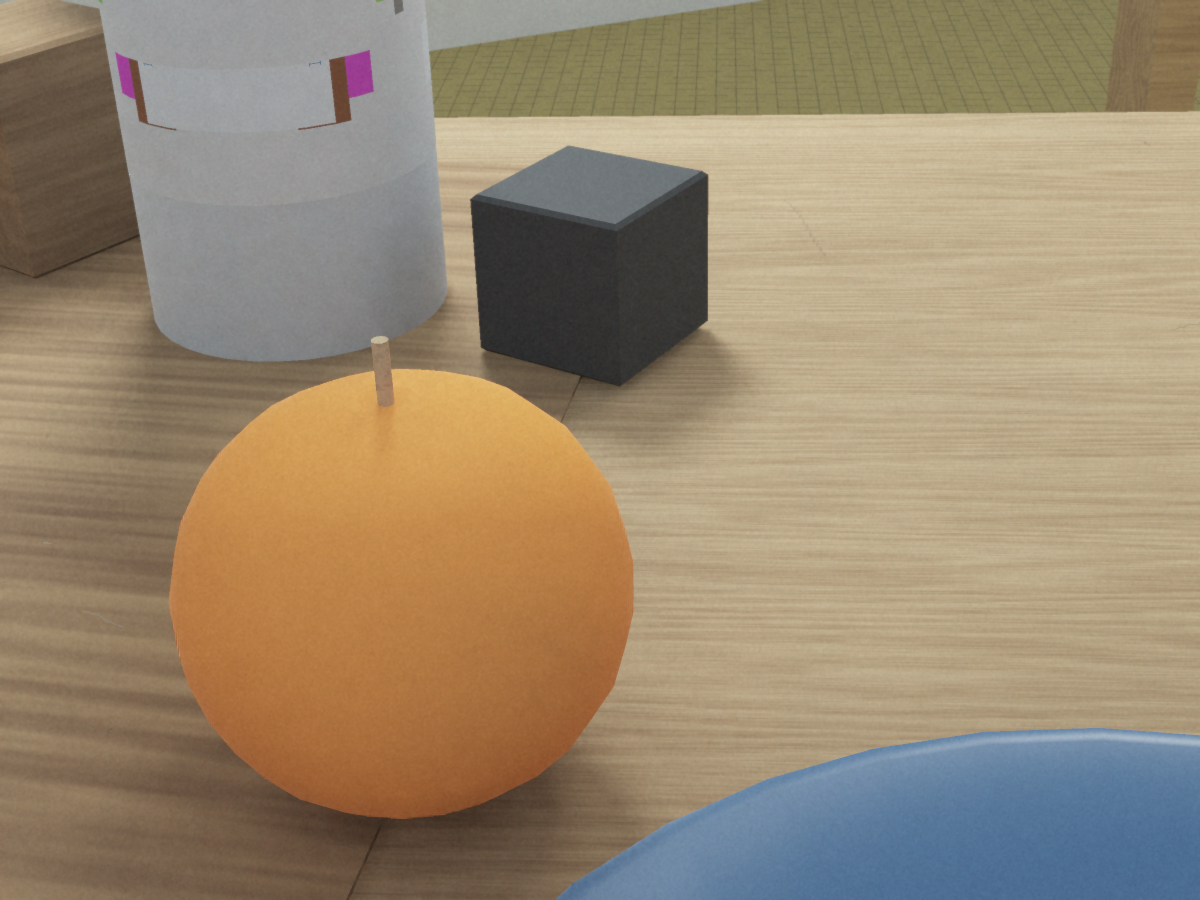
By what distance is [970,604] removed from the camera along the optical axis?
0.31m

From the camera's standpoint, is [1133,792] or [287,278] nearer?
[1133,792]

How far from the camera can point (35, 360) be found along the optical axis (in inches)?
16.19

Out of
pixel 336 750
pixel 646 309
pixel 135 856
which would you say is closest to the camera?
pixel 336 750

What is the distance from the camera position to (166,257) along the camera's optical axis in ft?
1.33

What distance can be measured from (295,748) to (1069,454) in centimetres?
19.3

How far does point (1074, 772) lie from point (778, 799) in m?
0.04

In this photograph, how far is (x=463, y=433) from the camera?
0.788 feet

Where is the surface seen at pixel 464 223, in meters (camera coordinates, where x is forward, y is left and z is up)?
(0.481, 0.039, 0.065)

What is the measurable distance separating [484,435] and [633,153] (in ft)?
1.00

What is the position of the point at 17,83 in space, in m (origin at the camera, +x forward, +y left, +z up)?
(0.432, 0.150, 0.094)

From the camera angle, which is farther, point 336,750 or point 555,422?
point 555,422

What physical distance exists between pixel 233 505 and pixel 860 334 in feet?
0.70

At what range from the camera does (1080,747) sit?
0.24m

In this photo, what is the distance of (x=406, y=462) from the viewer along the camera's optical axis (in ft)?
0.77

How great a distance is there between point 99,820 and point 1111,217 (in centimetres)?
32.9

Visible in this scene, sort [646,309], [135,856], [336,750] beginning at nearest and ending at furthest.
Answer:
[336,750] → [135,856] → [646,309]

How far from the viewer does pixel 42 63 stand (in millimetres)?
437

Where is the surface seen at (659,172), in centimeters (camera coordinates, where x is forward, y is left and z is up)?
(39.7, -1.4, 6.6)

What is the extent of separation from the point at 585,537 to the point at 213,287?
18.8cm

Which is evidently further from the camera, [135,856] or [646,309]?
[646,309]

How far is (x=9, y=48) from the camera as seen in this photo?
433mm

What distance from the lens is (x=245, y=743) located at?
0.24 metres
